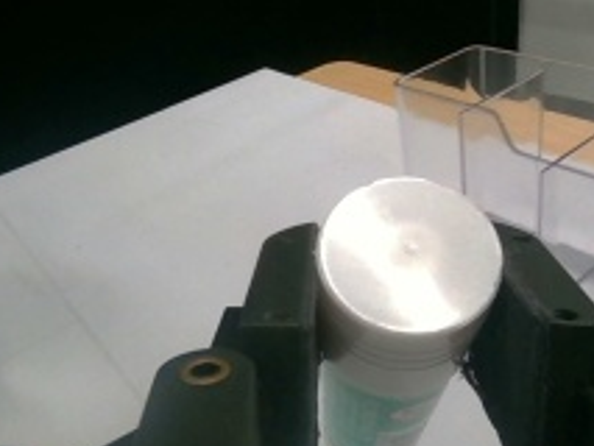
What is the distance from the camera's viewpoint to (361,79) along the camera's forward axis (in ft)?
2.107

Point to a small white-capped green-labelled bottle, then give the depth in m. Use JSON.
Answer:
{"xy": [394, 324], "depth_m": 0.083}

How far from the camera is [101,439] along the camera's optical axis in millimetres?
269

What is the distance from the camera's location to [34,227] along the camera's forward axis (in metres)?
0.445

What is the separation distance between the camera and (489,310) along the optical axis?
0.299 feet

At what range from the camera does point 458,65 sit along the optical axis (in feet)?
0.993

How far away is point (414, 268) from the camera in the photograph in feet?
0.287

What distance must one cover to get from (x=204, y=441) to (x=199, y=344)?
257mm

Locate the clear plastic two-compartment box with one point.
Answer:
[567, 168]

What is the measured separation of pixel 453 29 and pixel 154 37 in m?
0.688

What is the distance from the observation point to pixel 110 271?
381 millimetres

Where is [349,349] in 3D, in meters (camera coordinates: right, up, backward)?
(0.008, -0.019, -0.091)

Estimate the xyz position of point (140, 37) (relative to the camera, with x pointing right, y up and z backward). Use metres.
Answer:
(-0.265, 0.318, -1.071)

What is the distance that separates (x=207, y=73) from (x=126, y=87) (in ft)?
0.546

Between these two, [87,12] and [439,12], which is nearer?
[87,12]

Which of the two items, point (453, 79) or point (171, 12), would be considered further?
point (171, 12)

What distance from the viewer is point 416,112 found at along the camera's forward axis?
0.275 meters

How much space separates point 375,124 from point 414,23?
1.034m

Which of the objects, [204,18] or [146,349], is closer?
[146,349]
